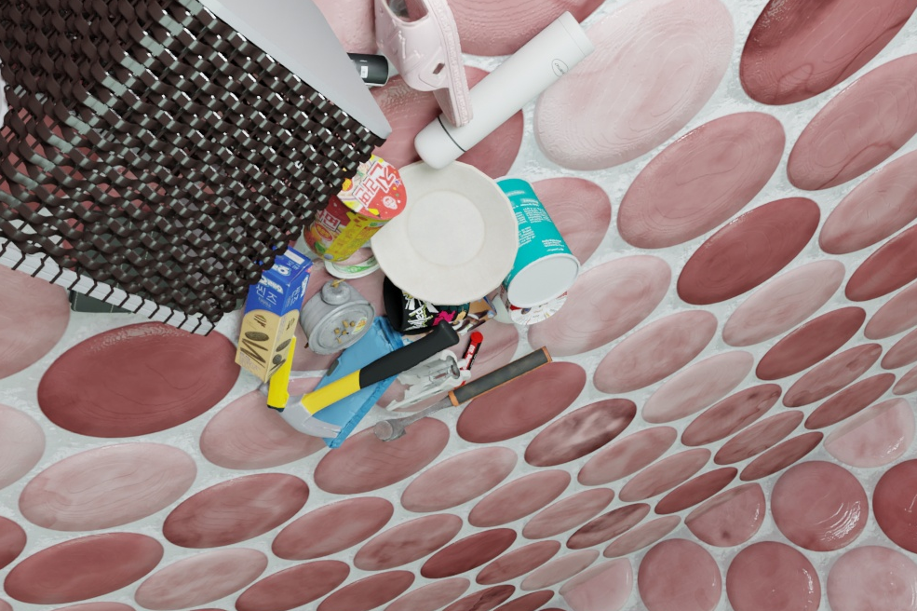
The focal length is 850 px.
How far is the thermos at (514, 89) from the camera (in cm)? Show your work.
Edges: (422, 159), (583, 29)
Actual size parallel to the image plane ≈ 23.2 cm
Apparent size = √((583 - 422)² + (159 - 29)²) = 207 px
Distance from the camera = focal length · actual size / apparent size = 850 · 23.2 / 207 = 95.3 cm
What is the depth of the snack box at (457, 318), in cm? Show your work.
Edges: (404, 319), (494, 318)
Actual size parallel to the image plane ≈ 13.7 cm
Apparent size = √((494 - 404)² + (319 - 318)²) = 90 px
Distance from the camera = focal length · actual size / apparent size = 850 · 13.7 / 90 = 129.4 cm
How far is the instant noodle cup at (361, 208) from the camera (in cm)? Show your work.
Edges: (397, 169), (314, 252)
Actual size parallel to the image plane ≈ 13.7 cm
Apparent size = √((397 - 314)² + (252 - 169)²) = 117 px
Distance from the camera = focal length · actual size / apparent size = 850 · 13.7 / 117 = 99.5 cm
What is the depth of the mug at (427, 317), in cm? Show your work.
Edges: (382, 286), (466, 313)
Actual size parallel to the image plane ≈ 12.5 cm
Apparent size = √((466 - 382)² + (313 - 286)²) = 88 px
Distance from the camera = focal length · actual size / apparent size = 850 · 12.5 / 88 = 120.7 cm
